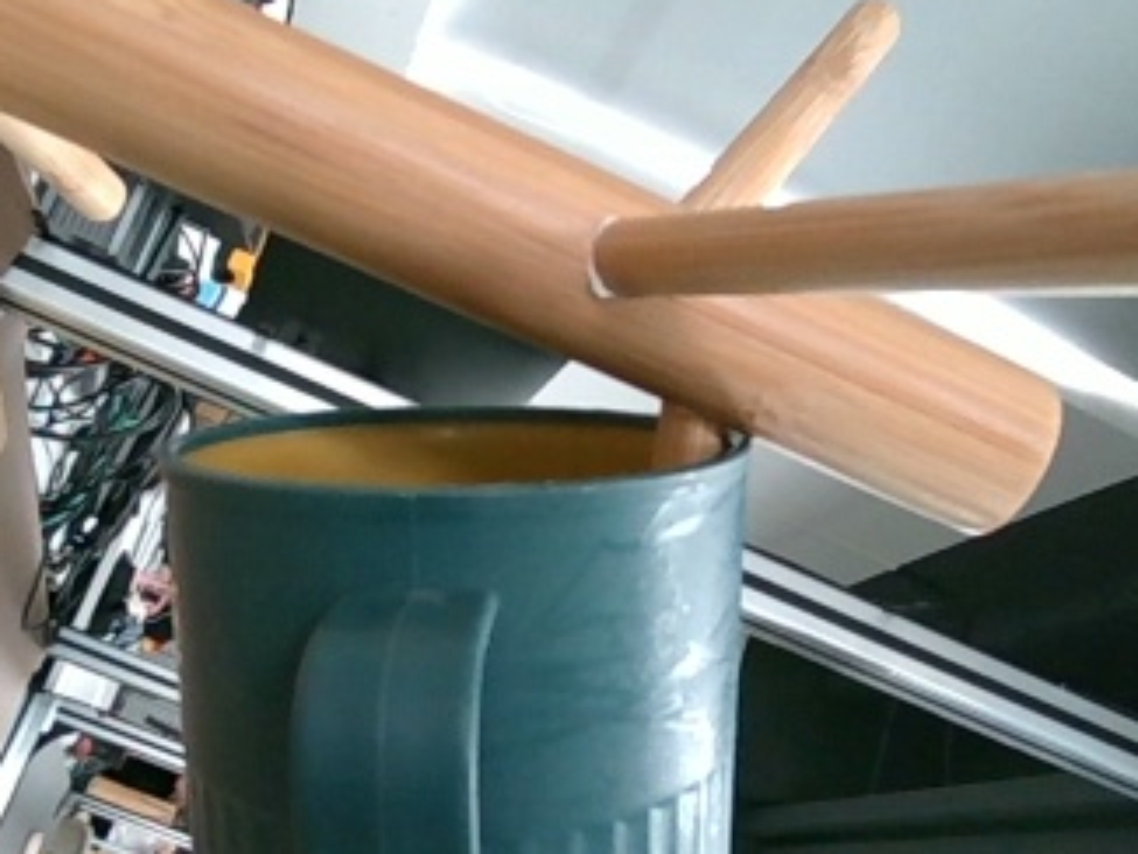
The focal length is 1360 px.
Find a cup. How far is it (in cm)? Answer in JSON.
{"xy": [456, 624], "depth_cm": 13.0}
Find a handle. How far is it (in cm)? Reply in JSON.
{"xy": [393, 666], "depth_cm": 12.6}
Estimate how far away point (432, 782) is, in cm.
12.4
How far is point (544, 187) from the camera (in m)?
0.168
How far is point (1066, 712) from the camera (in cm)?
93.4
